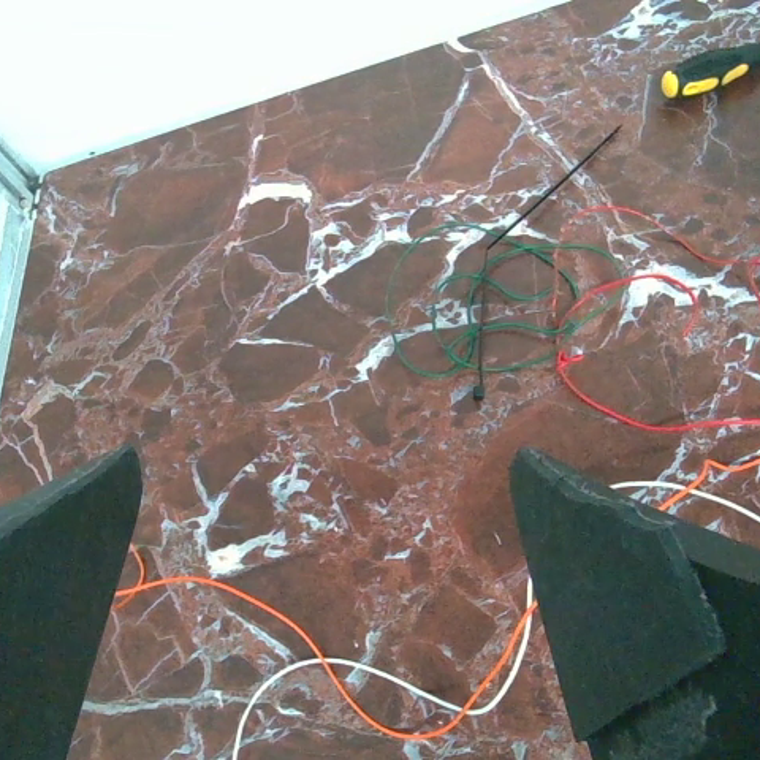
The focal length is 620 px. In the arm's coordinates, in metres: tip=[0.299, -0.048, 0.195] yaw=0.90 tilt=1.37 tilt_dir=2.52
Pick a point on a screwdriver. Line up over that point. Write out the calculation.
Screwdriver: pixel (710, 70)
Where the gripper would land: (423, 592)
Gap right in the image: about 0.217 m
Gap up in the image: about 0.314 m
Image right, in the arm's axes = (cos(yaw), sin(yaw)) = (cos(0.90), sin(0.90)) = (0.622, 0.783)
Image up, in the arm's axes = (-sin(yaw), cos(yaw)) = (-0.783, 0.622)
Move = gap right * image right + gap up * image up = 0.217 * (0.622, 0.783) + 0.314 * (-0.783, 0.622) = (-0.111, 0.365) m
Target = tip + move = (0.299, -0.048) + (-0.111, 0.365) = (0.188, 0.317) m
Distance to move = sqrt((-0.111)^2 + 0.365^2) = 0.382 m
Lined up already (within 0.02 m)? 0.382 >= 0.02, so no
